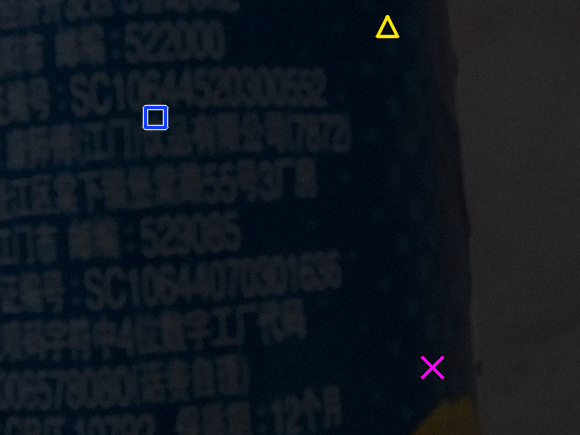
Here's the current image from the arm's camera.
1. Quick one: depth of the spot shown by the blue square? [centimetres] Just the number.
5.5
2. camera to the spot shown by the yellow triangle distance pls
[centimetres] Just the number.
6.3
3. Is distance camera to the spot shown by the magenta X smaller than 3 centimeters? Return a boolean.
false
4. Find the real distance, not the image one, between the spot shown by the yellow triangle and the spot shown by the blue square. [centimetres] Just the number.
2.1
